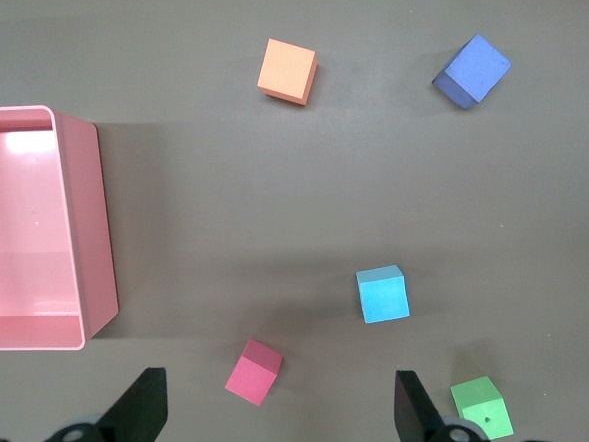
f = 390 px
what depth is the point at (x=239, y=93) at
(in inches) 22.1in
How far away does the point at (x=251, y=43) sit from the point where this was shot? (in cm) 55.1cm
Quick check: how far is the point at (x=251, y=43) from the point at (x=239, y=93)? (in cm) 7.0cm
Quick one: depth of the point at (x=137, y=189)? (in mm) 595mm
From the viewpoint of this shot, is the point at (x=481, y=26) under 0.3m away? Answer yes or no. no
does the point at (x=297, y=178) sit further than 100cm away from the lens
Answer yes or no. no
